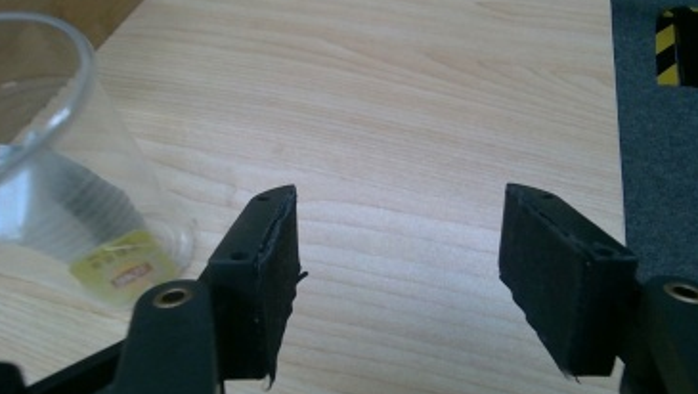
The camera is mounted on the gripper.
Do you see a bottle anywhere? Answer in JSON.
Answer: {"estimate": false}
distance camera the point at x=329, y=108
I need it in m. Answer in JSON.
Answer: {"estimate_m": 0.221}
Which is further off, the point at x=647, y=310 or the point at x=350, y=31? Answer in JSON.
Answer: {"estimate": "point at x=350, y=31"}
cup visible? Answer in JSON.
Answer: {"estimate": true}
